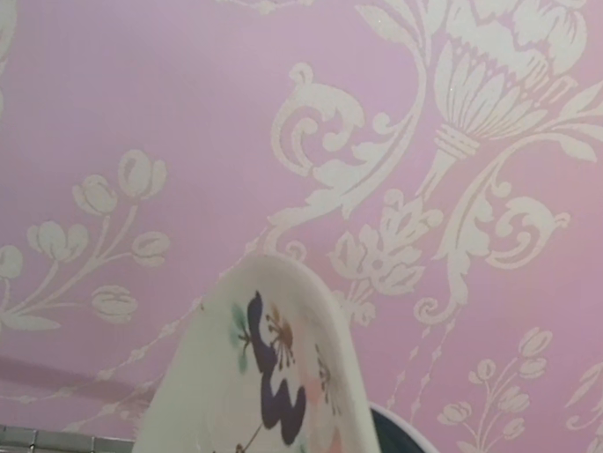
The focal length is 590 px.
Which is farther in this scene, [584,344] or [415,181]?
[584,344]

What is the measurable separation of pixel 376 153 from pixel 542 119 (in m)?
0.089

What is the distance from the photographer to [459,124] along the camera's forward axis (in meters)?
0.292

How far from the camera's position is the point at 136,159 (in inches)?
11.55

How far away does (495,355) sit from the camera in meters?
0.380

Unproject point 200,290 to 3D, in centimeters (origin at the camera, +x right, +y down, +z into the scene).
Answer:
(-5.1, 3.2, 33.5)

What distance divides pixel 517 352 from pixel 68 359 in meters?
0.273

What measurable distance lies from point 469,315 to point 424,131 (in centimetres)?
12.5

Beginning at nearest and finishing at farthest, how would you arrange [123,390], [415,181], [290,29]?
[290,29], [415,181], [123,390]

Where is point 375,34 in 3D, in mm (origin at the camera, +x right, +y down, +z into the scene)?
(36, -82, 268)

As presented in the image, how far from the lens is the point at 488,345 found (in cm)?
37.5

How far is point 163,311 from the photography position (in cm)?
34.0

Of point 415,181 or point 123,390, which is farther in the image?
point 123,390

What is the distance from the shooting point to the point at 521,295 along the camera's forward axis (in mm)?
355

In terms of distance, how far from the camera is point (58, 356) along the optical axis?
13.84 inches

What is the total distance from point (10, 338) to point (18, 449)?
85mm

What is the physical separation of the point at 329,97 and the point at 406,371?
0.184 metres

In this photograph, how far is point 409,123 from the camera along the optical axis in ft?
0.955

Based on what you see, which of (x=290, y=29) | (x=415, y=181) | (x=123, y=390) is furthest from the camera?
(x=123, y=390)

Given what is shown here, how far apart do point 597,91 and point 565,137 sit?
1.06 inches

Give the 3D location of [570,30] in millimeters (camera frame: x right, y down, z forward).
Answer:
(131, -89, 270)

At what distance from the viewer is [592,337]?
0.379 metres
